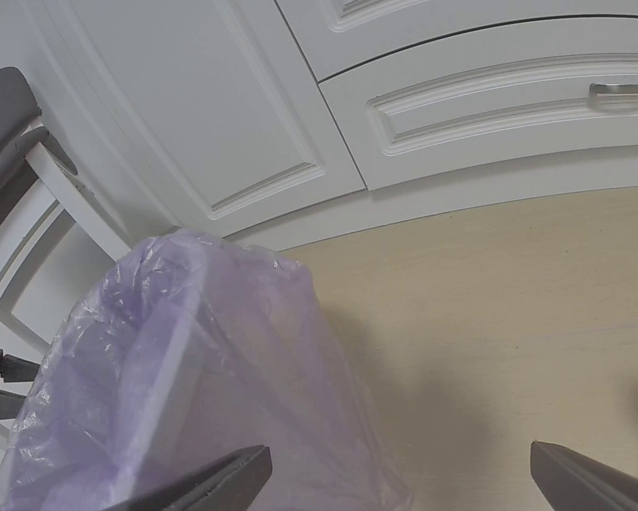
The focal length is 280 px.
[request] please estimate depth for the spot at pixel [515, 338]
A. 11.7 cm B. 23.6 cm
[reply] B. 23.6 cm
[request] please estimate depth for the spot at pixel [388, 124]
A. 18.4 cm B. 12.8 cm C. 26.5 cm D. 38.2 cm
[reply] D. 38.2 cm
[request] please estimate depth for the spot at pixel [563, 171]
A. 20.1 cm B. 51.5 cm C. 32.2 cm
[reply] C. 32.2 cm
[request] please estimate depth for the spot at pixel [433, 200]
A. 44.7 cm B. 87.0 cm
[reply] A. 44.7 cm
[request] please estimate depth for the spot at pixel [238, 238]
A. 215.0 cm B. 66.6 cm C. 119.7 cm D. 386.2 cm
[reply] B. 66.6 cm
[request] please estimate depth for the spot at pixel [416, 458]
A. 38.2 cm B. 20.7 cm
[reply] B. 20.7 cm
